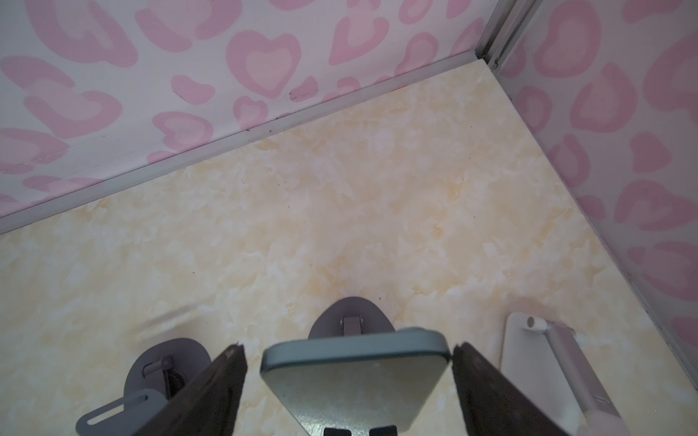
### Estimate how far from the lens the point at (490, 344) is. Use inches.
About 9.0 in

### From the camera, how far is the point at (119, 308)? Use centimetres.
About 24.4 cm

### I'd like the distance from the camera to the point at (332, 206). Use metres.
About 0.267 m

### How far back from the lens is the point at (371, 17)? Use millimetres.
About 249 mm

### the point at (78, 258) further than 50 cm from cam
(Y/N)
N

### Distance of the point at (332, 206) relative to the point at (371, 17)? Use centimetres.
About 18.5 cm

